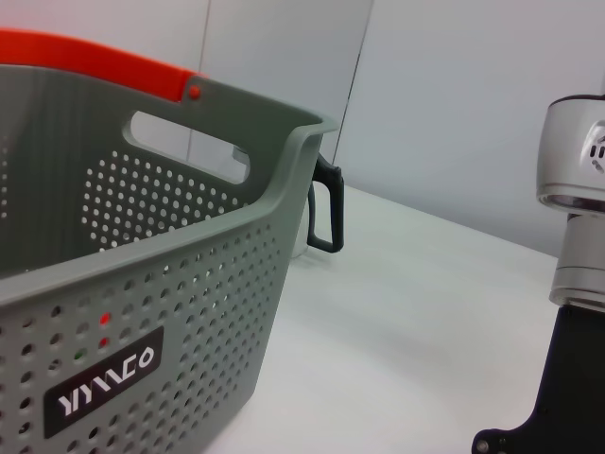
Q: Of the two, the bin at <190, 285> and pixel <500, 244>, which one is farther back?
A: Pixel <500, 244>.
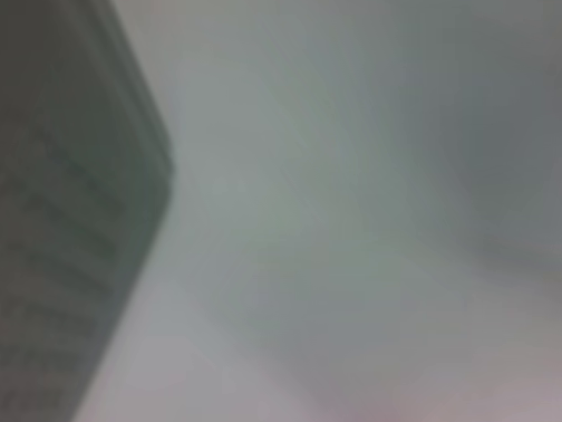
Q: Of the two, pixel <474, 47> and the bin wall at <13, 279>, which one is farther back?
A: Pixel <474, 47>.
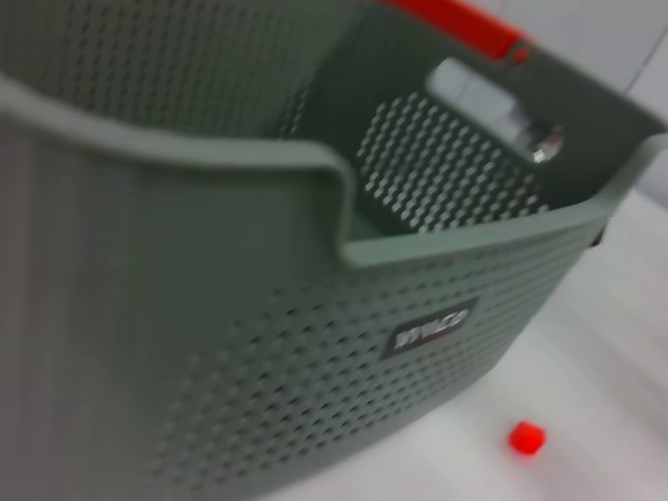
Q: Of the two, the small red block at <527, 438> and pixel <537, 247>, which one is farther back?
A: The small red block at <527, 438>.
